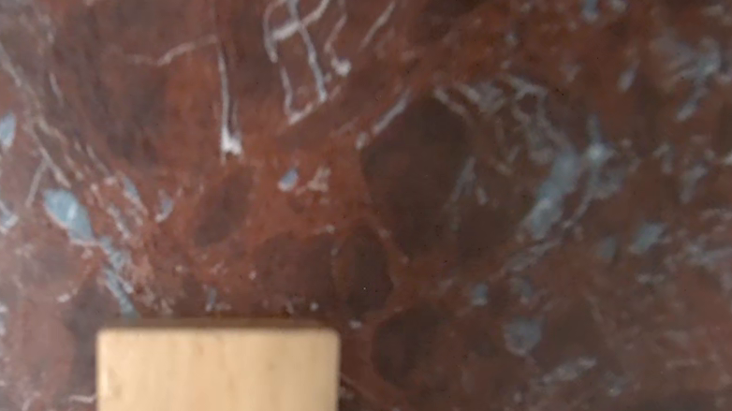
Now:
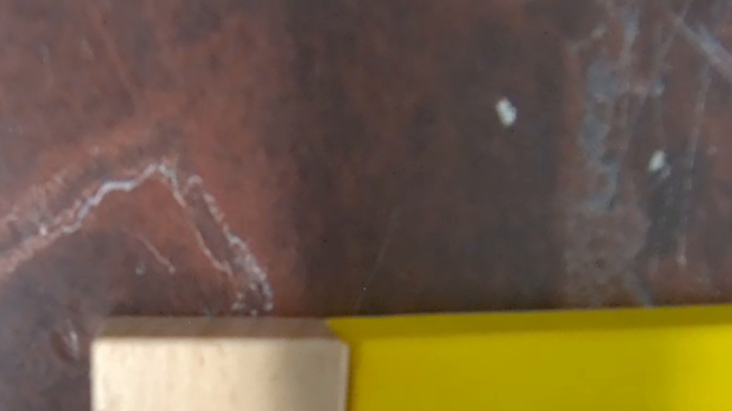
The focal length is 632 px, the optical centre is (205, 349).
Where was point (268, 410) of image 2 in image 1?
moved
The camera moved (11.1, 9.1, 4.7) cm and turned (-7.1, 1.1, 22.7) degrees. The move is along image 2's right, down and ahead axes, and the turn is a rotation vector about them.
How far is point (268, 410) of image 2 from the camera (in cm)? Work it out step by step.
Same point in image 1: it moved, so can't triangulate
Depth ≈ 7.5 cm
